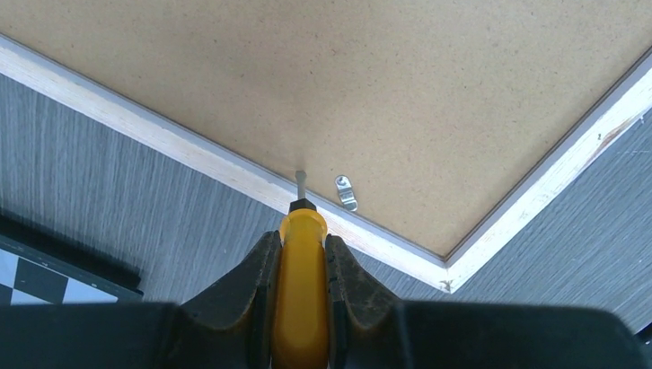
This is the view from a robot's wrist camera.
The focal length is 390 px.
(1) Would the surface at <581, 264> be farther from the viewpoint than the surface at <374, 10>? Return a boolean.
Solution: True
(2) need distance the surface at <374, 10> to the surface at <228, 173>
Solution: 11 centimetres
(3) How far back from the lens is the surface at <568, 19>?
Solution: 18 centimetres
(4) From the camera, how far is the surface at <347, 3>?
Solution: 18 centimetres
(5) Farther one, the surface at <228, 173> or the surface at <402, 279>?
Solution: The surface at <402, 279>
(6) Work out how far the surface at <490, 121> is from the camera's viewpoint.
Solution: 20 centimetres
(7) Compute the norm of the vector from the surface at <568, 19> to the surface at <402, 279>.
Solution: 18 centimetres
